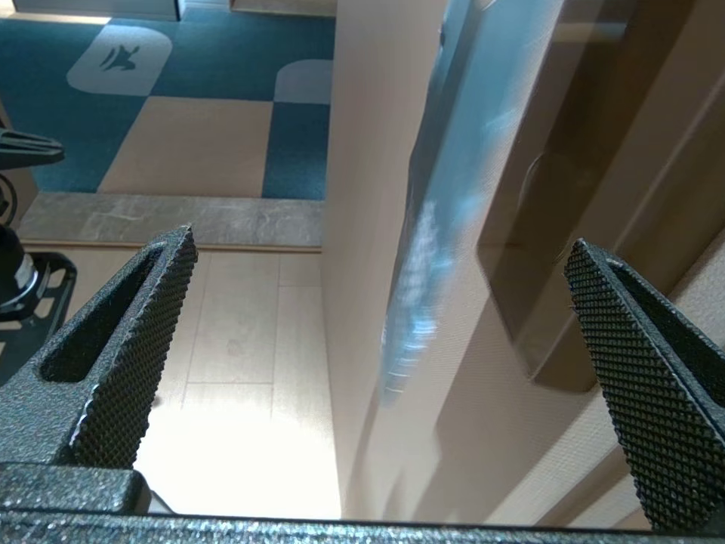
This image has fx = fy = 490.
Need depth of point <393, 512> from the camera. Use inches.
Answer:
~18.2 inches
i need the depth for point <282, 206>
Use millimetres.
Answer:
~1535 millimetres
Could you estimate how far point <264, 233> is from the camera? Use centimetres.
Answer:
~144.5 centimetres
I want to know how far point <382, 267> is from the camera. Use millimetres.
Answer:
~493 millimetres
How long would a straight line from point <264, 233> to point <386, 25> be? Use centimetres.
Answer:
~103.3 centimetres
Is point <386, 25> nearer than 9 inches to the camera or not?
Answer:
no
